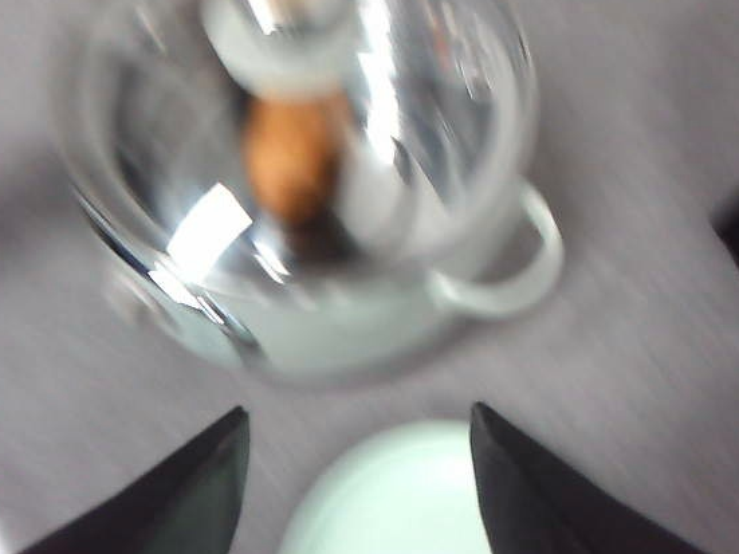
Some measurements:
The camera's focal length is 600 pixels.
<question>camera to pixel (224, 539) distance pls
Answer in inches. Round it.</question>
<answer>It's roughly 4 in from the lens.</answer>
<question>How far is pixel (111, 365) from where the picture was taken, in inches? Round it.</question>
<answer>Close to 15 in.</answer>
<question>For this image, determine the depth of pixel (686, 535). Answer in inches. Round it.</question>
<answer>Somewhere near 14 in.</answer>
